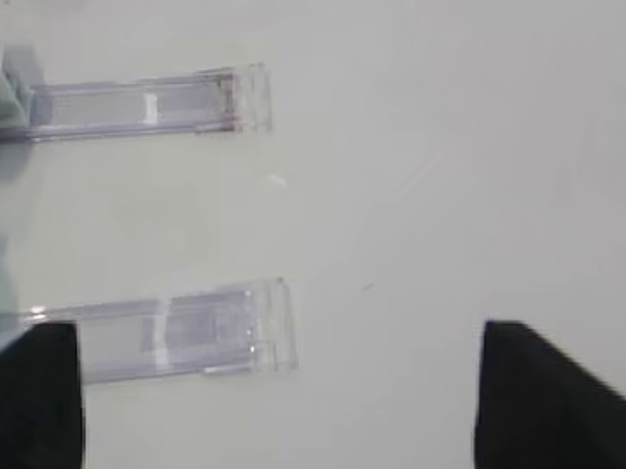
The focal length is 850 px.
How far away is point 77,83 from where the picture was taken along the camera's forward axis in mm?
430

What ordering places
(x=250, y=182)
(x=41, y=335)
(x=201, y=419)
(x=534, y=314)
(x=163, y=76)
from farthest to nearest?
(x=163, y=76) → (x=250, y=182) → (x=534, y=314) → (x=201, y=419) → (x=41, y=335)

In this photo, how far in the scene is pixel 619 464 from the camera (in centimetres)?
8.3

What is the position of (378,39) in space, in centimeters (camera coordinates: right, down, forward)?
(3.5, -10.3, 45.0)

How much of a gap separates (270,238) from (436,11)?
0.558 ft

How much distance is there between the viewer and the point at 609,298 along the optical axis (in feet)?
1.213

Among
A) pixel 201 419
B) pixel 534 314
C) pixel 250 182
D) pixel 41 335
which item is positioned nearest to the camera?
pixel 41 335

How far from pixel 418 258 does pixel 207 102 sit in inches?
5.27

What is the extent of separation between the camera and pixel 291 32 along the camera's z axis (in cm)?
45.3

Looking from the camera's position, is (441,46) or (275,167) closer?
(275,167)

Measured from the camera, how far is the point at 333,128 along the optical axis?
0.417m

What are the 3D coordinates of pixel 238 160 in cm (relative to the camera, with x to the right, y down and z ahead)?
(-3.6, -3.6, 40.6)

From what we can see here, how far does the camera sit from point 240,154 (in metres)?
0.407

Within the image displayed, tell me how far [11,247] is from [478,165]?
8.59 inches

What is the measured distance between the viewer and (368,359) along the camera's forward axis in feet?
1.156

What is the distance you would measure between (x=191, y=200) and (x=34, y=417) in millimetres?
296

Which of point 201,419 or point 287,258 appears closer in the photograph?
point 201,419

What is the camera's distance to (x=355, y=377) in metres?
0.348

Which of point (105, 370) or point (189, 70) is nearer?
point (105, 370)

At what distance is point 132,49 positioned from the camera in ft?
1.456

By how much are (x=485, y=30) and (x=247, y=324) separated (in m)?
0.211

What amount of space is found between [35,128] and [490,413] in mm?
345

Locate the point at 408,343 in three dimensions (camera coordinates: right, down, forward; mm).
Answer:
(39, 45, 356)
